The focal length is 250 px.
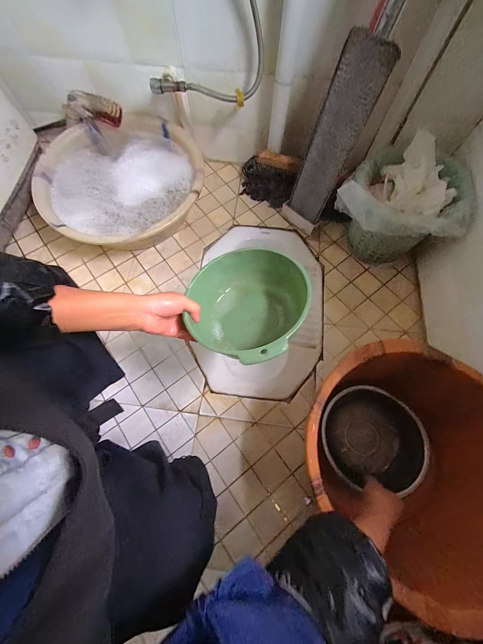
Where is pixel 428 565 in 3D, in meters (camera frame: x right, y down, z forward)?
(0.312, 0.407, 0.413)

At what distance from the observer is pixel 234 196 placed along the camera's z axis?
893mm

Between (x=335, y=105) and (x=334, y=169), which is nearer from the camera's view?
(x=335, y=105)

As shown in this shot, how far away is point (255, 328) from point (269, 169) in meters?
0.628

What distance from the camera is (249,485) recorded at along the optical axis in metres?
0.582

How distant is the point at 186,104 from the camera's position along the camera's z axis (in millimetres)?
708

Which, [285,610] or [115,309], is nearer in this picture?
[285,610]

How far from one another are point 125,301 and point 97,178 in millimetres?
645

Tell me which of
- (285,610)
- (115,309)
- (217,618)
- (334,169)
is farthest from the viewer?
(334,169)

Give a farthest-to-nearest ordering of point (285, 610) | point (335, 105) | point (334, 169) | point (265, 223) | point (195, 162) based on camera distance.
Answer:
point (265, 223) > point (195, 162) > point (334, 169) > point (335, 105) > point (285, 610)

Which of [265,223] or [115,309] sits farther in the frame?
[265,223]

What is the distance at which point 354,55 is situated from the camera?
1.627 feet

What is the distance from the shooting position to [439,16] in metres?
0.560

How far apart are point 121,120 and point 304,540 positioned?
113.8cm

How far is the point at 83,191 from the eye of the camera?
74.3cm

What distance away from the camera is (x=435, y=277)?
68.1 cm

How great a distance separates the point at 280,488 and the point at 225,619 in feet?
1.414

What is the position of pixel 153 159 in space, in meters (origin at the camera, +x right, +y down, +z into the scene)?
(-0.280, -0.519, 0.788)

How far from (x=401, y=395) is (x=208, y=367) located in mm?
483

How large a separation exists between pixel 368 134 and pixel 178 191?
630 millimetres

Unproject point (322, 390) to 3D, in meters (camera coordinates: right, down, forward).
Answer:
(0.145, 0.123, 0.442)

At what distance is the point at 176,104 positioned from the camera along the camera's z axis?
714 mm

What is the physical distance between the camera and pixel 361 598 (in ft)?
0.798
